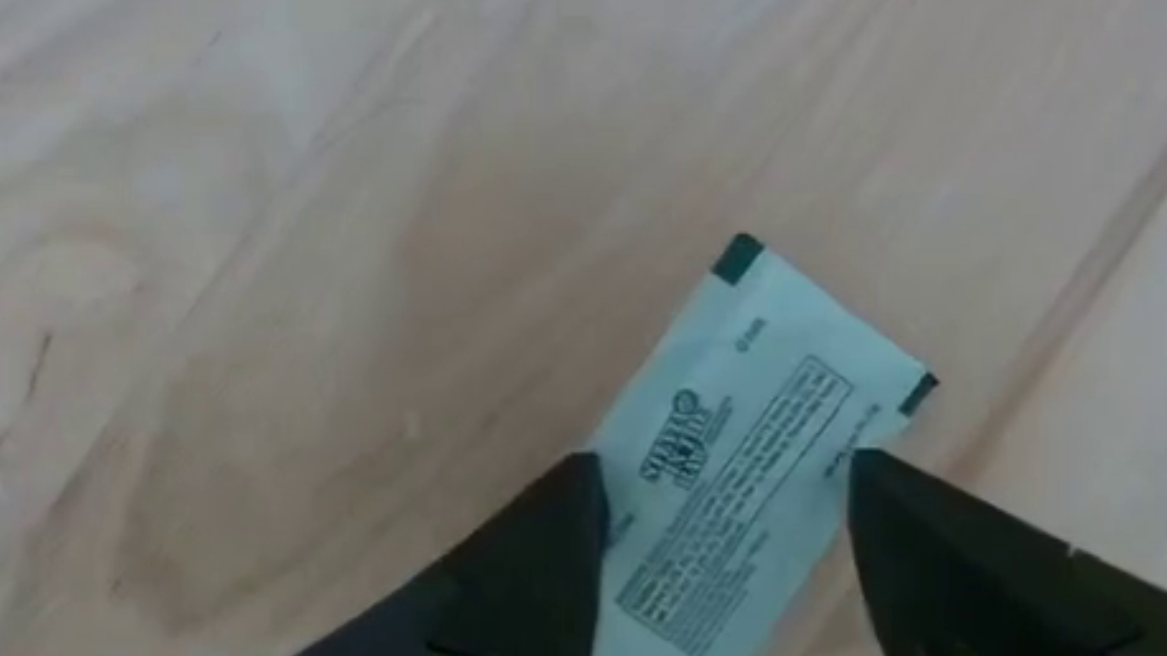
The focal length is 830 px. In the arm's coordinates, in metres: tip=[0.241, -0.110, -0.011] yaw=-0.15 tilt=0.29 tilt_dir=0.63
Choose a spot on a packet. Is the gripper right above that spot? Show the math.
Packet: pixel (687, 479)
Spot straight below the gripper: (718, 478)
Offset right in the picture ≈ -0.007 m
Offset up in the picture ≈ 0.003 m
Picture right, in the arm's axes = (cos(yaw), sin(yaw)) = (cos(-0.15), sin(-0.15)) = (0.989, -0.149)
Picture up, in the arm's axes = (-sin(yaw), cos(yaw)) = (0.149, 0.989)
Move = offset right × picture right + offset up × picture up = -0.007 × (0.989, -0.149) + 0.003 × (0.149, 0.989) = (-0.006, 0.004) m
Goal = tip + move = (0.241, -0.110) + (-0.006, 0.004) = (0.235, -0.106) m
Length of the move = √((-0.006)² + 0.004²) = 0.007 m
Lined up (within 0.02 m)? 0.007 < 0.02, so yes
